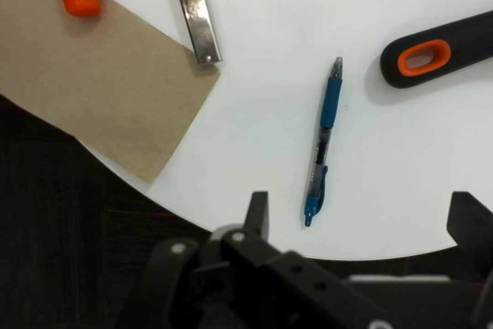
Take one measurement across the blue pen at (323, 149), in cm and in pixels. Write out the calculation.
Actual size: about 14.2 cm
Edges: (310, 225), (340, 57)
Size in the image = sqrt((340 - 310)^2 + (225 - 57)^2) = 171 px
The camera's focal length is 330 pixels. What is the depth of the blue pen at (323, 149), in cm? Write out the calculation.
Distance from the camera = focal length * actual size / size in the image = 330 * 14.2 / 171 = 27.4 cm
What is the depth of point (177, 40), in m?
0.25
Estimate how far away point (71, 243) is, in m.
1.05
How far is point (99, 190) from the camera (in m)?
1.01
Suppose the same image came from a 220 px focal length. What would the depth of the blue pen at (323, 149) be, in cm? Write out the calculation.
Distance from the camera = focal length * actual size / size in the image = 220 * 14.2 / 171 = 18.3 cm
